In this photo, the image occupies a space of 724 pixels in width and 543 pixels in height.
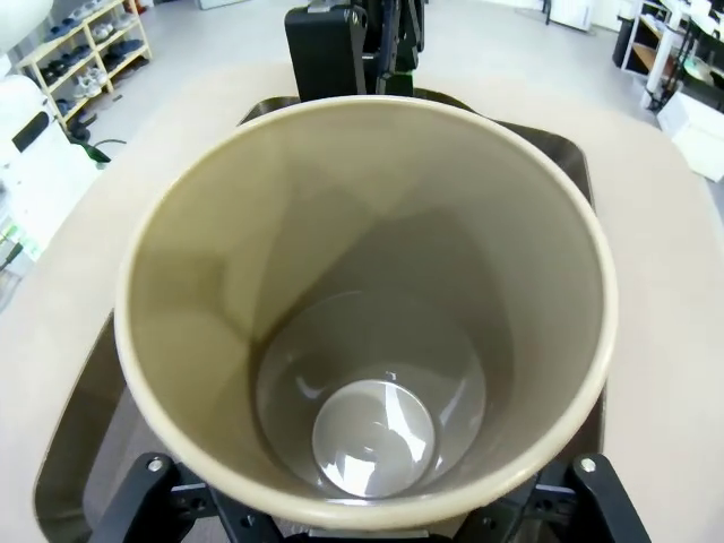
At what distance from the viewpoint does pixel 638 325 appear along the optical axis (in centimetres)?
23.2

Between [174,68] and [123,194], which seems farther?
[174,68]

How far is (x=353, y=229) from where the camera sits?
0.128 m

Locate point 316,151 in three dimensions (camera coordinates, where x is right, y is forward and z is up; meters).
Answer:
(-0.013, 0.106, 0.036)

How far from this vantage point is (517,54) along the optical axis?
212.8 centimetres

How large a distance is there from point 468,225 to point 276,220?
55 mm

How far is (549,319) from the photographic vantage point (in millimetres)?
94

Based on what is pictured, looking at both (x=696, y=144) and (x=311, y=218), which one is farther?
(x=696, y=144)

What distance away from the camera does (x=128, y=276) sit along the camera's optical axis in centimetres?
7.4

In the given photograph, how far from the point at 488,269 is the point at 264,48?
2761 millimetres

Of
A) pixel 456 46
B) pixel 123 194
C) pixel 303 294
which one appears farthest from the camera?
pixel 456 46

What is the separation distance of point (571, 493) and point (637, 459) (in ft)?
0.510

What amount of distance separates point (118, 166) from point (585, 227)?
42.1cm

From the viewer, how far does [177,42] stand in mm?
2581

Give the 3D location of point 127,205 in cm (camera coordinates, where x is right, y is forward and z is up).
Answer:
(-21.2, 32.0, 7.1)

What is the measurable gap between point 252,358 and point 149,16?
466.0 cm

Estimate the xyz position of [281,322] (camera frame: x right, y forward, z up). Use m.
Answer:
(-0.029, 0.143, -0.013)

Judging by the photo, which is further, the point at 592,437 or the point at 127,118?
the point at 127,118

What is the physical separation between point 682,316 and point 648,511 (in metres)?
0.142

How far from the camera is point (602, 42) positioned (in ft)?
7.786

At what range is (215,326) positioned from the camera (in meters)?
0.110

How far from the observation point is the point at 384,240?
5.18 inches

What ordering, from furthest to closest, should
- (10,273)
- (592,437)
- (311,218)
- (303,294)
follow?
(10,273) → (592,437) → (303,294) → (311,218)
